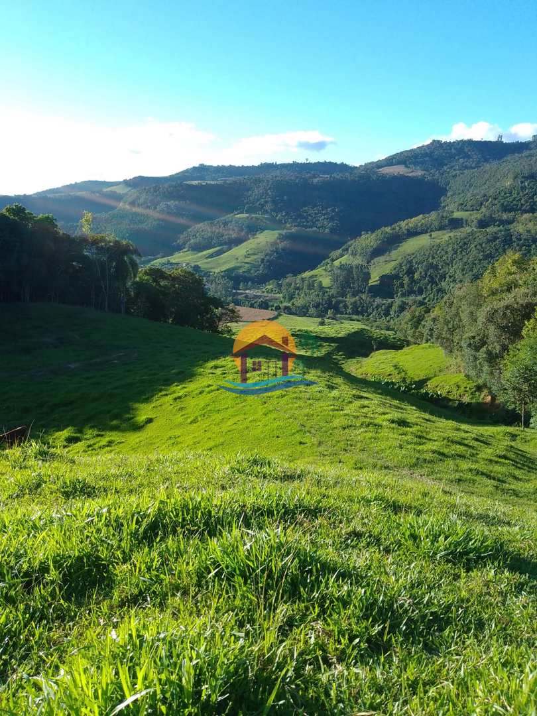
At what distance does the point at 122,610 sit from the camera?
9.26 ft

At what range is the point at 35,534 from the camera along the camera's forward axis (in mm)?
3650

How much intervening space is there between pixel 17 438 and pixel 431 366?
7307cm

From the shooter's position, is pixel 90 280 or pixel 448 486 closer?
pixel 448 486

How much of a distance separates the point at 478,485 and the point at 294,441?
7449mm

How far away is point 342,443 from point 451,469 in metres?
4.41

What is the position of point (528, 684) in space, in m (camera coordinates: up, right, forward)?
(-1.67, 1.33, 2.12)

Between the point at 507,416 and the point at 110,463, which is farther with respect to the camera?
the point at 507,416

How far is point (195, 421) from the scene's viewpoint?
23.4 metres

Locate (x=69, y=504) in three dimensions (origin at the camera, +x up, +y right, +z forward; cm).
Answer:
(-163, -222, 461)

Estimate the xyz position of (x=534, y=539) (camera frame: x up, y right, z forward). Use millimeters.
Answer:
(-2337, 3422, 5336)

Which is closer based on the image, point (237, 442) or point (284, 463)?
point (284, 463)

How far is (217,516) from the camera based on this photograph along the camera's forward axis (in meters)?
4.15

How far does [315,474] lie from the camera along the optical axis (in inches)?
299

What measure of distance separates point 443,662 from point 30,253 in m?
61.6

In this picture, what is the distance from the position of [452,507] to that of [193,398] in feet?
70.7

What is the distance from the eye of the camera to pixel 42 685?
6.72 ft

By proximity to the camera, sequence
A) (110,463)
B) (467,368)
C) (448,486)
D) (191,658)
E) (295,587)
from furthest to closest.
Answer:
(467,368), (448,486), (110,463), (295,587), (191,658)

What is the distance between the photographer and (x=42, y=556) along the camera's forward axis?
3260 mm

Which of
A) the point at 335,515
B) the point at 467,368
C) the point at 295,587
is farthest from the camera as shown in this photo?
the point at 467,368

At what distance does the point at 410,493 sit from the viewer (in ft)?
23.1

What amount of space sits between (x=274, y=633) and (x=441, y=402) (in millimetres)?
56121

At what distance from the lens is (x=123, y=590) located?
3.09m
